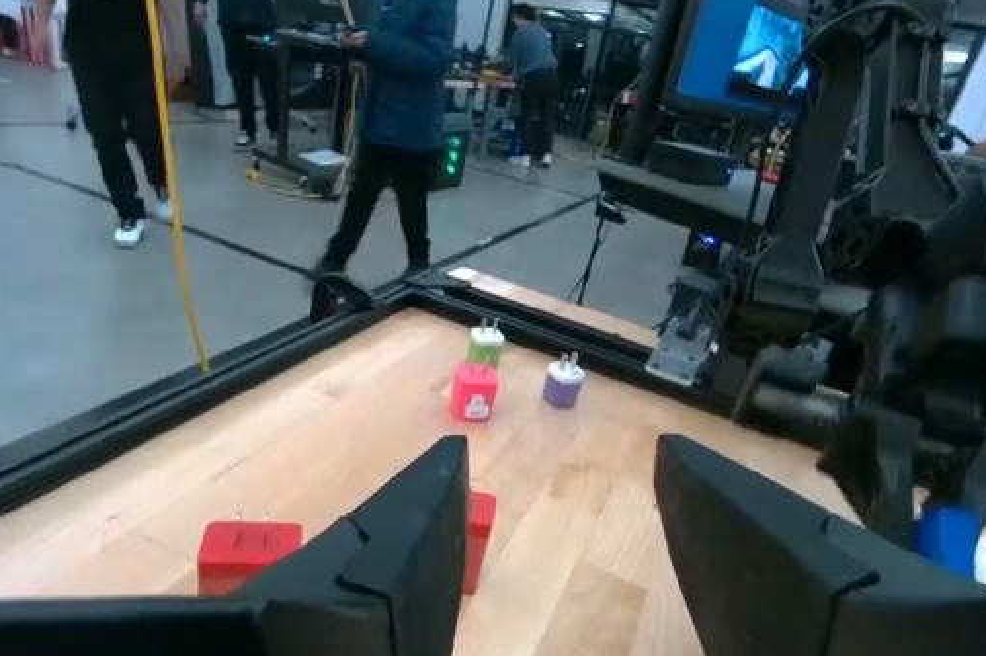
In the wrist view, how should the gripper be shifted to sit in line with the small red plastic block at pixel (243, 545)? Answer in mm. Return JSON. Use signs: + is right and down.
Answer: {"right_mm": -134, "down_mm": 137}
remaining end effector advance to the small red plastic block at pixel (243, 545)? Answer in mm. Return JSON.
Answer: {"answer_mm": 154}
